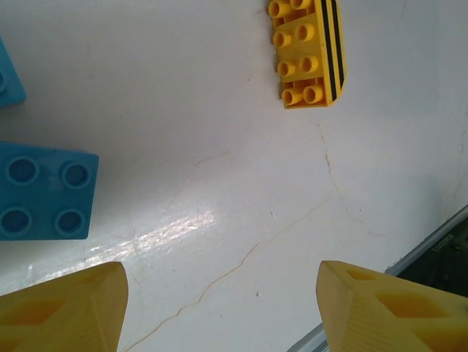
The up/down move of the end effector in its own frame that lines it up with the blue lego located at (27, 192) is twenty millimetres up.
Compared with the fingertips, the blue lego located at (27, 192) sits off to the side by sixty-three millimetres left.
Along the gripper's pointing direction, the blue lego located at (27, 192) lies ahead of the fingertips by sixteen millimetres.
